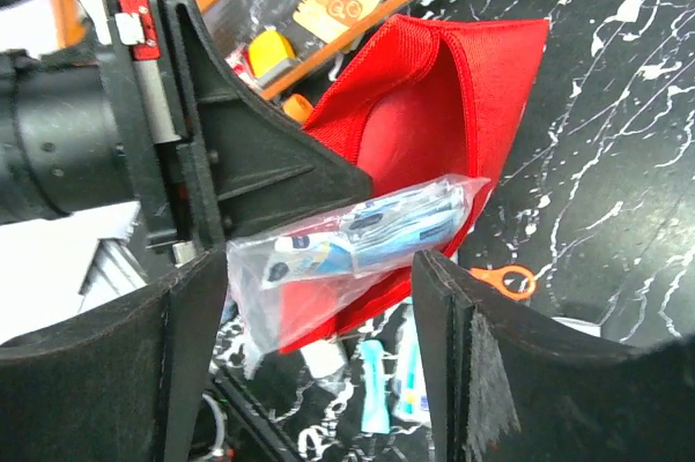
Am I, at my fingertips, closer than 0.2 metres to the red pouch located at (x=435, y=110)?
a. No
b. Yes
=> b. Yes
